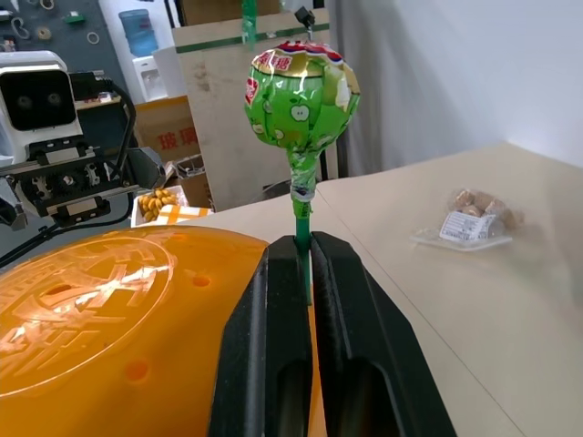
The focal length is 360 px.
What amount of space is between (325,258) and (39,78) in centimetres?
22.5

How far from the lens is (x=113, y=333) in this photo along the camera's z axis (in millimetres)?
98

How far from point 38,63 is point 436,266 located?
1.412 ft

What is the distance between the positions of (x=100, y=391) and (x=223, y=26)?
95.8cm

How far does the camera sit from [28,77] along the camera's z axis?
0.209 m

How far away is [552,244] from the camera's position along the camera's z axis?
0.433 metres

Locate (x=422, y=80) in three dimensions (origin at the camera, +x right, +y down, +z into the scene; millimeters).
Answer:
(333, -339, 872)

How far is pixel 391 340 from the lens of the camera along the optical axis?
62 millimetres

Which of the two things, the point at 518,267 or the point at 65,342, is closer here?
the point at 65,342

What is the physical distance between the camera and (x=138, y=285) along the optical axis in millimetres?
113

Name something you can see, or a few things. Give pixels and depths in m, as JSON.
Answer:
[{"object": "green-wrapped round lollipop", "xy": [302, 101], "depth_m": 0.091}]

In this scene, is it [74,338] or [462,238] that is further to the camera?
[462,238]

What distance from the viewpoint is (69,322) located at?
0.114 meters

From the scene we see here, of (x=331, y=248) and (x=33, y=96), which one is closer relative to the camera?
(x=331, y=248)

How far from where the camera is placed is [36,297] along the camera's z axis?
0.389ft

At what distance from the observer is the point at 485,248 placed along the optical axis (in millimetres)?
453

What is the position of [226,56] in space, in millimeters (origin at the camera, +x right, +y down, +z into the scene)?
(-153, -414, 912)

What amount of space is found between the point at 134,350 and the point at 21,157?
18.6cm
